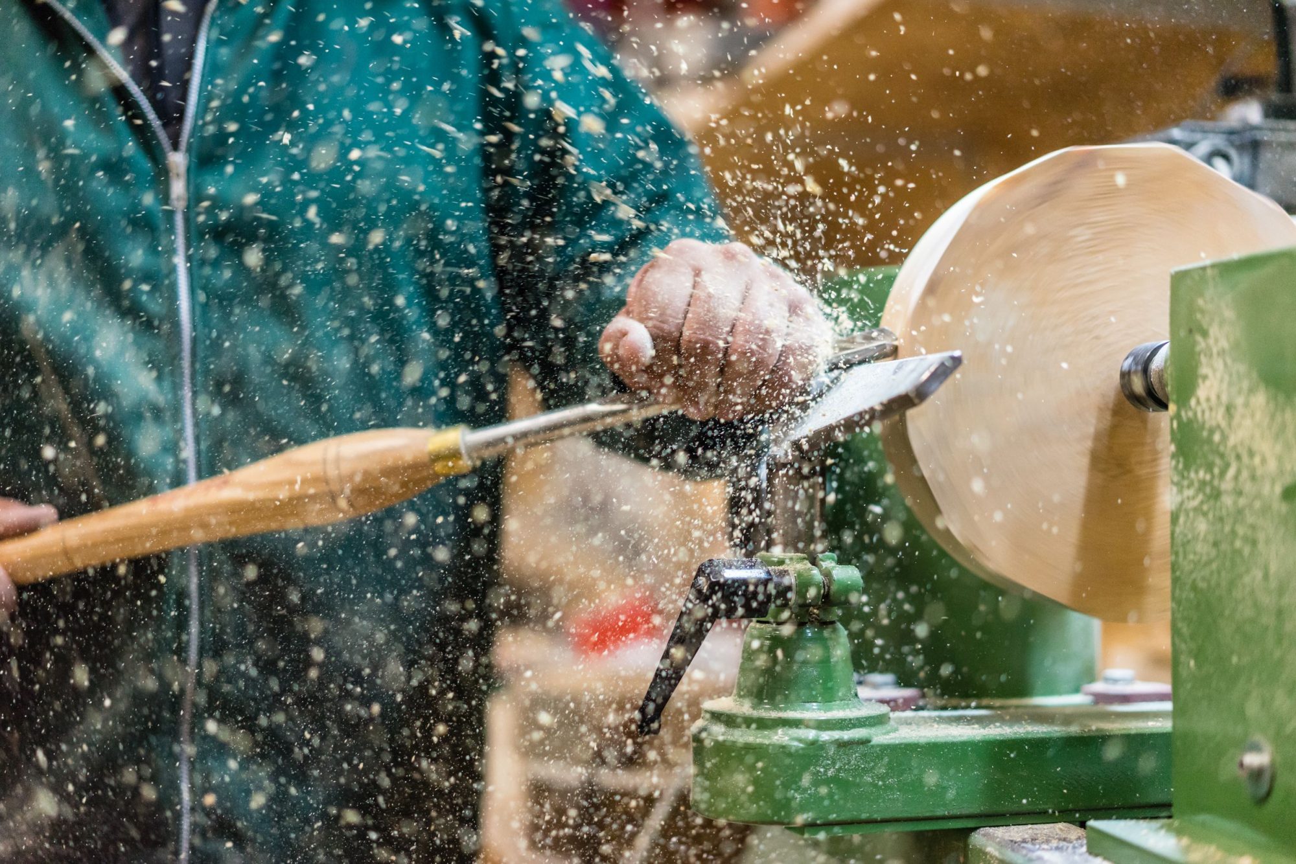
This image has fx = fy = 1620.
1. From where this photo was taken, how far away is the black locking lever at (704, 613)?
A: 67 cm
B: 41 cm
A
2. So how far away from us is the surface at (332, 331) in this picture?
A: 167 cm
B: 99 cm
B
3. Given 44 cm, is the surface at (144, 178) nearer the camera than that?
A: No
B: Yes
A
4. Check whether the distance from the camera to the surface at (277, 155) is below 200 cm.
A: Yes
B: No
A
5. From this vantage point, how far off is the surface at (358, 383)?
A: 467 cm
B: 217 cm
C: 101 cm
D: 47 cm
C
